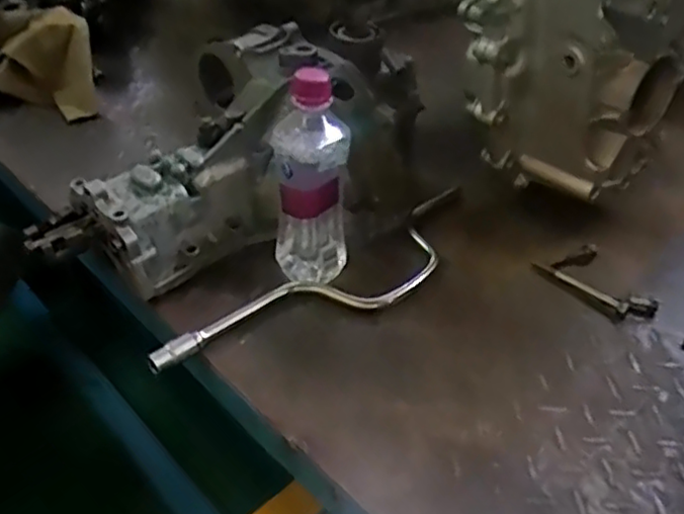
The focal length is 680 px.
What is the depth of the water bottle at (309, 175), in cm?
60.1
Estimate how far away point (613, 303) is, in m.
0.631
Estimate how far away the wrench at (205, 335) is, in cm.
63.2
